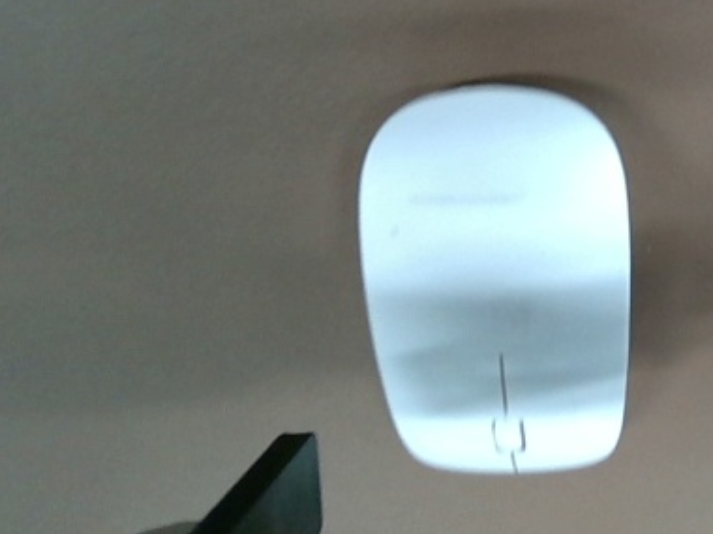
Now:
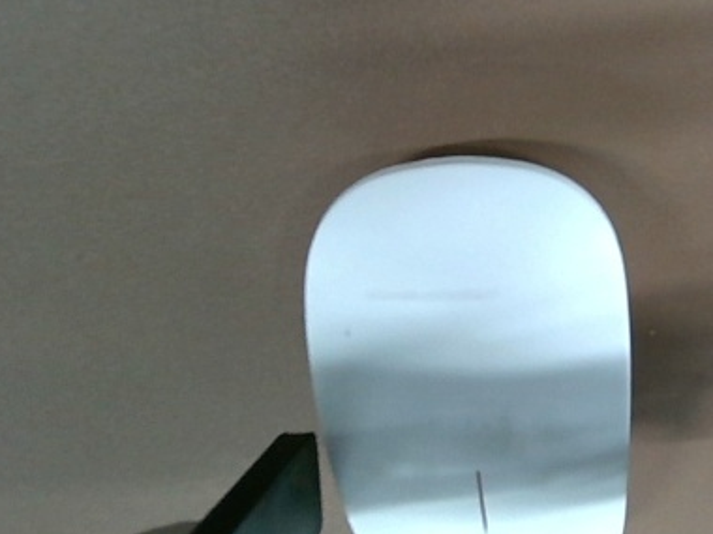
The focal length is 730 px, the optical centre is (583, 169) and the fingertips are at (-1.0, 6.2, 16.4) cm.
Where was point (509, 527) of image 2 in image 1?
[525, 418]
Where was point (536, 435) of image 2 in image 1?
[550, 338]
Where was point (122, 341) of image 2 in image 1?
[196, 251]
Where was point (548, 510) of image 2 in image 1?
[559, 411]
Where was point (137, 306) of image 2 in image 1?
[211, 218]
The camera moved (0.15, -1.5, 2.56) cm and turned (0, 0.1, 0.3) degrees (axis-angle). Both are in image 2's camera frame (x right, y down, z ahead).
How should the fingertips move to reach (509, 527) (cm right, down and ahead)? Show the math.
Match in image 1: (525, 418)
Lens distortion: small
With the camera's turn undone = (525, 418) rotated by (0, -0.1, -0.3) degrees = (525, 418)
Shift in y = 418 - 527 = -109 px
Pixels from centre = 418 - 169 = 249 px
Depth = (focal length × move down - pixels from centre × move ahead) / shift = (730 × (-1.5) - 249 × 2.56) / (-109) = (-1095 - 637.44) / (-109) = -1732.44 / (-109) = 15.9 cm
Right of the camera = (x - centre x) × depth / focal length = (509 - 583) × 15.9 / 730 = -1.6 cm
Down from the camera = (y - centre y) × depth / focal length = (527 - 169) × 15.9 / 730 = 7.8 cm
Offset = (right, down, depth) - fingertips = (-1.6, 7.8, 15.9) - (-1.0, 6.2, 16.4) = (-0.6, 1.6, -0.5) cm
Is that point where the fingertips would close? maybe
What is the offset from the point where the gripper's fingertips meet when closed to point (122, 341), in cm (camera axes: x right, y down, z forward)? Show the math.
Match in image 1: (196, 251)
Lens distortion: small
With the camera's turn undone = (196, 251) rotated by (0, -0.1, -0.3) degrees = (195, 253)
Shift in y = 253 - 341 = -88 px
Pixels from centre = 253 - 169 = 84 px
Depth = (focal length × move down - pixels from centre × move ahead) / shift = (730 × (-1.5) - 84 × 2.56) / (-88) = (-1095 - 215.04) / (-88) = -1310.04 / (-88) = 14.9 cm
Right of the camera = (x - centre x) × depth / focal length = (122 - 583) × 14.9 / 730 = -9.4 cm
Down from the camera = (y - centre y) × depth / focal length = (341 - 169) × 14.9 / 730 = 3.5 cm
Offset = (right, down, depth) - fingertips = (-9.4, 3.5, 14.9) - (-1.0, 6.2, 16.4) = (-8.4, -2.7, -1.5) cm
Is that point where the fingertips would close? no
